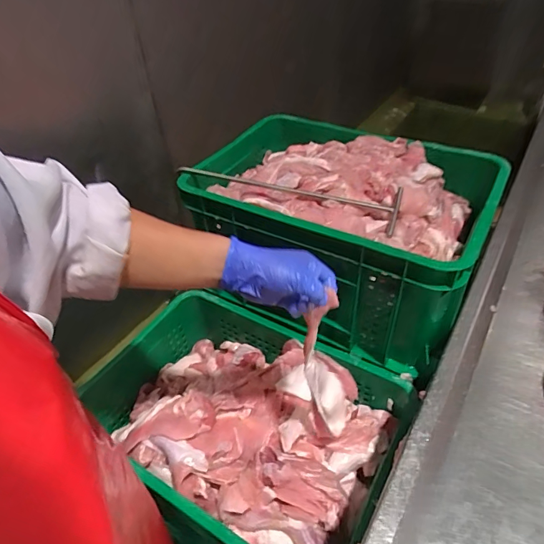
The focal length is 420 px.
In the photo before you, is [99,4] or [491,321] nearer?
[491,321]

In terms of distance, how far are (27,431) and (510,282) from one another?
0.778 meters

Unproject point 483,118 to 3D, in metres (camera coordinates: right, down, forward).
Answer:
(1.217, -0.886, 2.399)

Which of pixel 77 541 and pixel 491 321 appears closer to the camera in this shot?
pixel 77 541

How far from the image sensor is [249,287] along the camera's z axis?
1.610 ft

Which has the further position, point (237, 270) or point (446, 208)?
point (446, 208)

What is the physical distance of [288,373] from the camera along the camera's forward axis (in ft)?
2.585

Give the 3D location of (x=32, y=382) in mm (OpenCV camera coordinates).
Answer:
(-133, 61, 231)

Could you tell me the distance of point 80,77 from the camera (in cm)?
94.7

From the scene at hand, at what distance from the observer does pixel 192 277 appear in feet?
1.637

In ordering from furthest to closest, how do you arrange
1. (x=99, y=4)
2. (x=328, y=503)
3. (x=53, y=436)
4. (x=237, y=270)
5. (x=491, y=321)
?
1. (x=99, y=4)
2. (x=491, y=321)
3. (x=328, y=503)
4. (x=237, y=270)
5. (x=53, y=436)

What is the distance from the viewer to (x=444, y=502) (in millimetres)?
496

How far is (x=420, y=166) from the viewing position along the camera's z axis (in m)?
0.760

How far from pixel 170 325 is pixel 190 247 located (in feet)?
1.504

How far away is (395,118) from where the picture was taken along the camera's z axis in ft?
7.569

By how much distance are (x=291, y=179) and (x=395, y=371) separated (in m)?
0.392

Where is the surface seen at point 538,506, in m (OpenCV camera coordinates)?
(0.315, 0.278, 0.493)

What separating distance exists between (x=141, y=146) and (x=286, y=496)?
801 mm

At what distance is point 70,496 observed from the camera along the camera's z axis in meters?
0.244

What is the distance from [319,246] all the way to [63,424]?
458mm

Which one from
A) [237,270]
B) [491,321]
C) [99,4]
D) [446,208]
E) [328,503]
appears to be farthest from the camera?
[99,4]

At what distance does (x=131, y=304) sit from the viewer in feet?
3.554

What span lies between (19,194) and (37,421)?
203 millimetres
